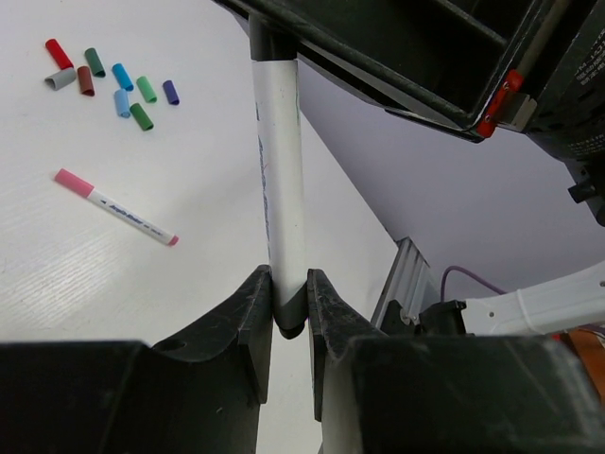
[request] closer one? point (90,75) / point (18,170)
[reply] point (18,170)
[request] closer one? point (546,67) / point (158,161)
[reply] point (546,67)
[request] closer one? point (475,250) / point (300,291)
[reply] point (300,291)
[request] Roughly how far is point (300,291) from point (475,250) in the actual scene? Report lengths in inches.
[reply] 28.6 inches
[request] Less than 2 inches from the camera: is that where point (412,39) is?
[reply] no
